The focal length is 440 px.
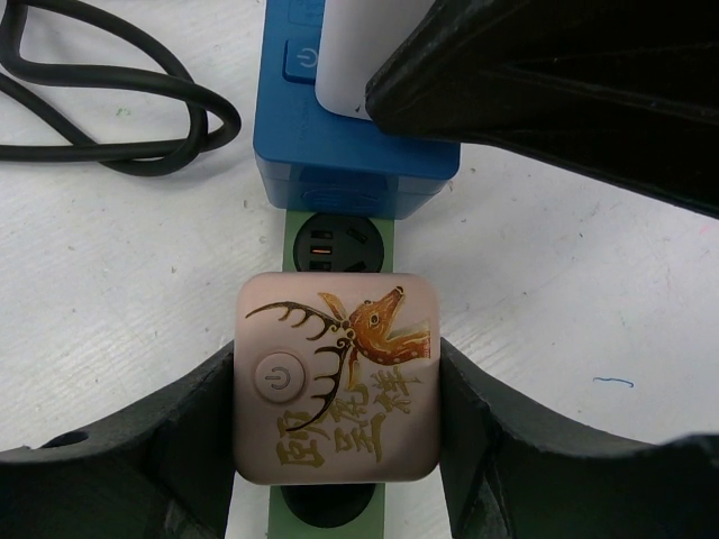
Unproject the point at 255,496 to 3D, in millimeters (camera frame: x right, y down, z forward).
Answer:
(-49, 99, 192)

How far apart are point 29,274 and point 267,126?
0.141 m

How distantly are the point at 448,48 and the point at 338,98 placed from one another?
0.047m

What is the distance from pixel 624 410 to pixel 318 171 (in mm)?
207

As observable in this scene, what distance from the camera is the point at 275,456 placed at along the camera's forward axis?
113 millimetres

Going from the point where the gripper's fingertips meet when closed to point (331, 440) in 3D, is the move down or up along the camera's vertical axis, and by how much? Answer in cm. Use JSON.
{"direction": "down", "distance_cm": 1.9}

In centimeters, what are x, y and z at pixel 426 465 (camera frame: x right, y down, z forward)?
(1.6, 5.1, 11.6)

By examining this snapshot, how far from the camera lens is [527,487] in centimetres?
6.5

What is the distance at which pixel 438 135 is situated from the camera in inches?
3.87

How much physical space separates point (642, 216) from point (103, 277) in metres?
0.275

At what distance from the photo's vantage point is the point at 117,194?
195 millimetres

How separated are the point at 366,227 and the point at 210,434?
95mm

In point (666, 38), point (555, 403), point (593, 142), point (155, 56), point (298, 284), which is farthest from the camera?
point (555, 403)

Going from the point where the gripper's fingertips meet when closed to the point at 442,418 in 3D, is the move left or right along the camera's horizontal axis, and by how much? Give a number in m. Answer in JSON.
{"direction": "right", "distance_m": 0.029}

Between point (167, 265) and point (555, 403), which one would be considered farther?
point (555, 403)

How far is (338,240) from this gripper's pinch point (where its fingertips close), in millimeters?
42

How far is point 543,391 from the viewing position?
220mm

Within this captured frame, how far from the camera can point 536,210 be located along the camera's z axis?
0.230 metres

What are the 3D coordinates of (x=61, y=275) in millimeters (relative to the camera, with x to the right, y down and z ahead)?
(-133, 1, 188)

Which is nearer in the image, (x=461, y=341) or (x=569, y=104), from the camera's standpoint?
(x=569, y=104)

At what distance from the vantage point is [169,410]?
0.285ft

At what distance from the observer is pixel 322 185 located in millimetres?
136

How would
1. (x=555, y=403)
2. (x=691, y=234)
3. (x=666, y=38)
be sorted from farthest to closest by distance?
(x=691, y=234), (x=555, y=403), (x=666, y=38)

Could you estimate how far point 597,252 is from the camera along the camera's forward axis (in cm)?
23.3

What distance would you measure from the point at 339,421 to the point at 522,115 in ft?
0.278

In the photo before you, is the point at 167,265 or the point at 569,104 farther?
the point at 167,265

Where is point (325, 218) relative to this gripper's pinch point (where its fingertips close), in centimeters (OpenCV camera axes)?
(-0.8, -4.5, 1.9)
